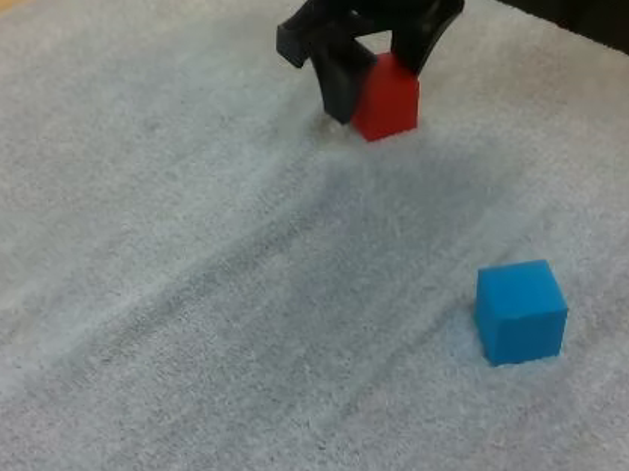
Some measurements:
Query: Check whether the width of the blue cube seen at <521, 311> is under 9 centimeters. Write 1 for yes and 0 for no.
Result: 1
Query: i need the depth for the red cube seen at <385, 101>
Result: Approx. 62.0 centimeters
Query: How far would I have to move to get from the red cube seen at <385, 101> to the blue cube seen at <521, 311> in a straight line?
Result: Approx. 20.6 centimeters
